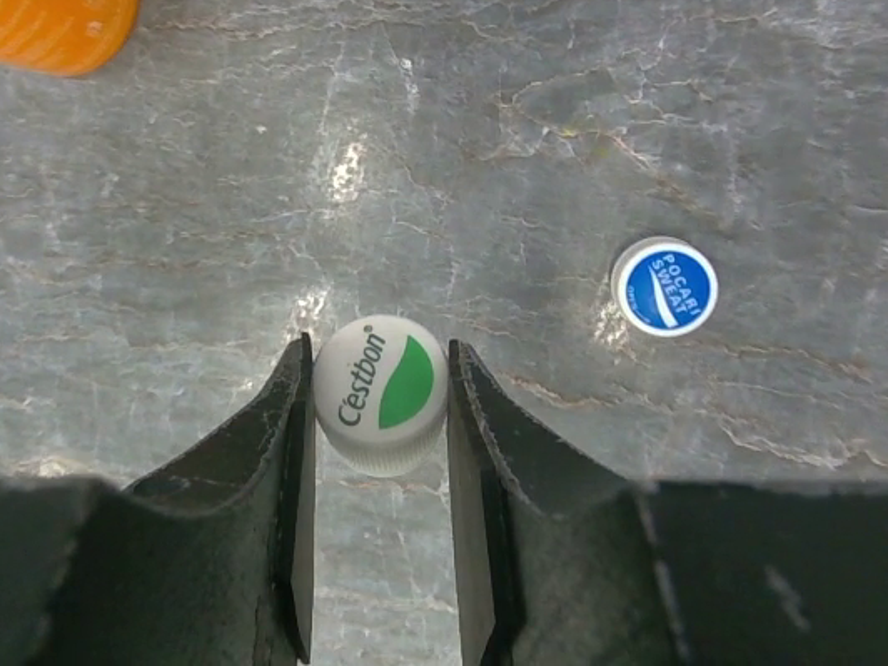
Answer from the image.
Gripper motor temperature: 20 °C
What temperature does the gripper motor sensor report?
The gripper motor sensor reports 20 °C.
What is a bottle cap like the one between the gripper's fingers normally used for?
It is used to close a bottle so the drink doesn't spill.
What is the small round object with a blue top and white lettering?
It is a Pocari Sweat bottle cap.
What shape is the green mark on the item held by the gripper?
A pointed leaf shape
In the real world, how wide is the blue-and-white cap near (665, 286)? Round it. Reply in plain English.
The blue-and-white cap near (665, 286) is roughly 3 centimeters across.
